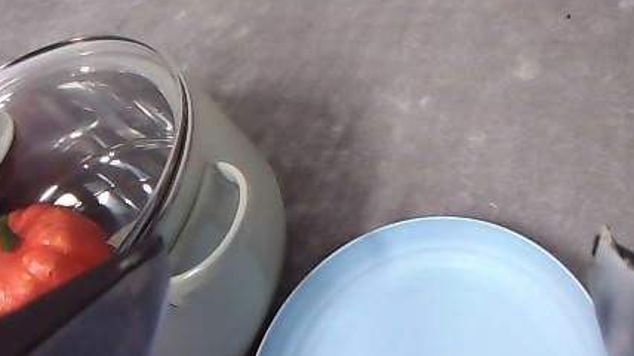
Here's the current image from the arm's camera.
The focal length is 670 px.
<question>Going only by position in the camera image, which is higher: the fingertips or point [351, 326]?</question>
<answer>The fingertips are higher in the camera image.</answer>
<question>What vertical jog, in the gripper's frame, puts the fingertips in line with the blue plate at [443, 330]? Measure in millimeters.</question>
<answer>Move the gripper 174 millimeters down.</answer>
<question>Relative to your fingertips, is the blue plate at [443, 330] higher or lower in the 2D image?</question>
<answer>In the 2D image, the blue plate at [443, 330] appears lower than the fingertips.</answer>
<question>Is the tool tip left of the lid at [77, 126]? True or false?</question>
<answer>false</answer>
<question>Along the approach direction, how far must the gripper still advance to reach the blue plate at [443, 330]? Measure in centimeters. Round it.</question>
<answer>Still 20 centimeters.</answer>
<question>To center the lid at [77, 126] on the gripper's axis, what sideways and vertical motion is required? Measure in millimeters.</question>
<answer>Go 203 millimeters left and 93 millimeters down.</answer>
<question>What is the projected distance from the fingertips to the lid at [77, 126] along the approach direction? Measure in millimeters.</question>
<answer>306 millimeters from the fingertips.</answer>
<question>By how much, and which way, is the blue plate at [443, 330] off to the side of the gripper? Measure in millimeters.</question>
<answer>Looks like 36 millimeters right.</answer>
